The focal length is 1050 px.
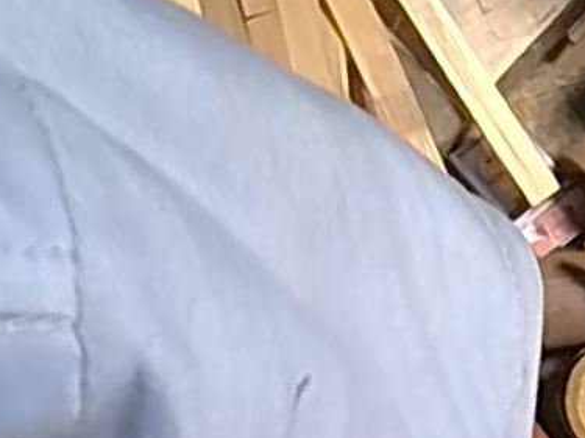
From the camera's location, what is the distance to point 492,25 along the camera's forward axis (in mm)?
672

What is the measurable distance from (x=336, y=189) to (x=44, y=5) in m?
0.075

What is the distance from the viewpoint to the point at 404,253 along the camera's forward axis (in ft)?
0.730

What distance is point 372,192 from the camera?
8.42 inches

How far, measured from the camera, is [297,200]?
18.7cm

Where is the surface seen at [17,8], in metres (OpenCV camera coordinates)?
(-0.033, -0.026, 0.136)

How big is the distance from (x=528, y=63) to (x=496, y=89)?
1.28 inches

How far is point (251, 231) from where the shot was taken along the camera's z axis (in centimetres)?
17.1

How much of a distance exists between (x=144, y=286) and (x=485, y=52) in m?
0.577

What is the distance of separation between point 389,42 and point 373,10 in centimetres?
2.3

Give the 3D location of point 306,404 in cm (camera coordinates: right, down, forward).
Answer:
(0.2, 2.7, 15.7)

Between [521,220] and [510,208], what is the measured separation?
0.45 inches

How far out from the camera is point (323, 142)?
20.0 cm

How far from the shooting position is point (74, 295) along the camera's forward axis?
114 mm

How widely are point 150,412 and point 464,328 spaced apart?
137mm

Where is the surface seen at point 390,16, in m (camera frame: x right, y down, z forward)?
(0.062, -0.129, 0.667)

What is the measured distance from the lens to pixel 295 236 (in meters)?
0.185

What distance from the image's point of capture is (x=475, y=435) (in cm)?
24.9
